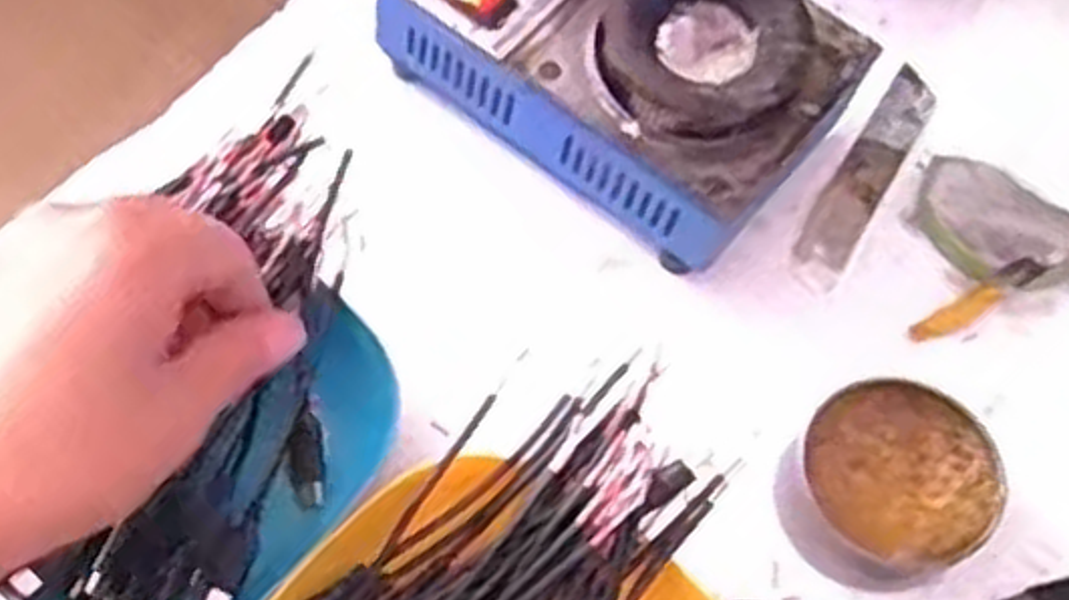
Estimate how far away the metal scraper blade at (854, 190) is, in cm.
48.1
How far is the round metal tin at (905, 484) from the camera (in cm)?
42.3
